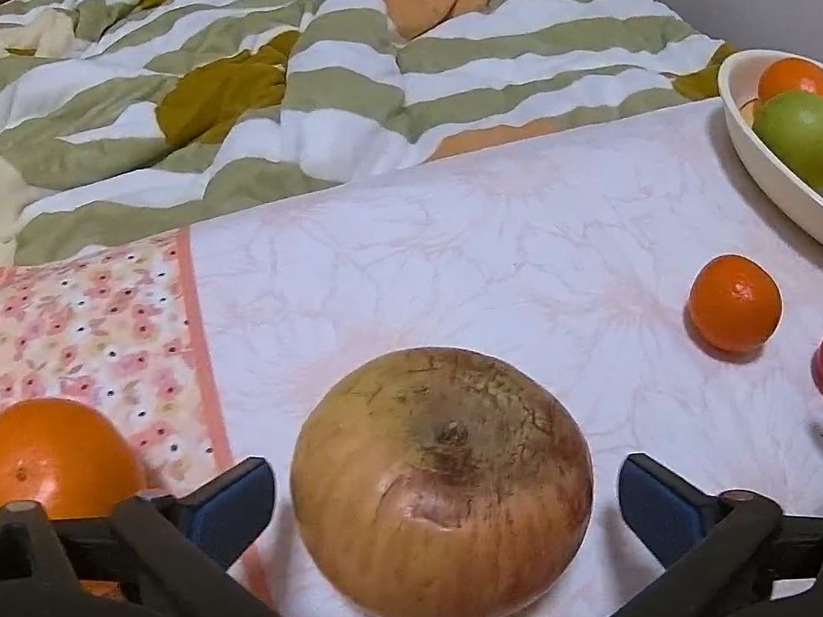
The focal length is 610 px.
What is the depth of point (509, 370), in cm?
14.7
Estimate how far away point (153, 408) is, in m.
0.188
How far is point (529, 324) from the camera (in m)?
0.221
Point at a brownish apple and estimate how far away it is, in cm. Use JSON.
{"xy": [443, 485], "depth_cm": 11.8}
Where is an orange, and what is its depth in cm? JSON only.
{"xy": [49, 464], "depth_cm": 12.8}
